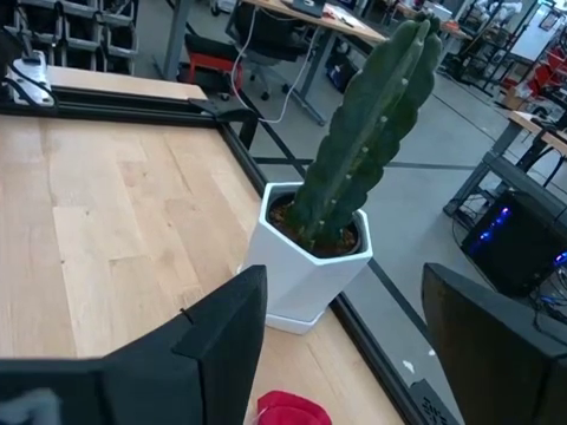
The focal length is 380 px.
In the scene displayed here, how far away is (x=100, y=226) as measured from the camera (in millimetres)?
495

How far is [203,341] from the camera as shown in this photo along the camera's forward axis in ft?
0.21

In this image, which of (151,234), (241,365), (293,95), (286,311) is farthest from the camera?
(293,95)

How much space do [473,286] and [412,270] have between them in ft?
7.19

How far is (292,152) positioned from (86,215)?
230.8 centimetres

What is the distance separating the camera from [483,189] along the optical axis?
2702 millimetres

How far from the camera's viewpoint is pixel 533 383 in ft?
0.19

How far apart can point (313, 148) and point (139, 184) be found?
7.991 feet

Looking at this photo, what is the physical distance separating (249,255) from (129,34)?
215.7cm

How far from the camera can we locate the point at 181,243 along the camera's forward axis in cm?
51.8

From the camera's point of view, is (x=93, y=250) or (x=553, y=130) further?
(x=553, y=130)

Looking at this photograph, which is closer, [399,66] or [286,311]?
[399,66]

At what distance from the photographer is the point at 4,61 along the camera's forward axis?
55.0 cm

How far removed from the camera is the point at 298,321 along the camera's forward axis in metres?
0.46

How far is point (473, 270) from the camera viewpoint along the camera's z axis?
2.35m

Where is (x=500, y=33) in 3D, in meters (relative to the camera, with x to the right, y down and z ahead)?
(2.751, -2.274, 4.671)

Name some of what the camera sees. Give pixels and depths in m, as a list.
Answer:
- green cactus [370,124]: 0.334 m
- white pot [311,266]: 0.376 m

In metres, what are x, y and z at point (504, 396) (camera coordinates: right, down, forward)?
(0.039, 0.033, 0.065)
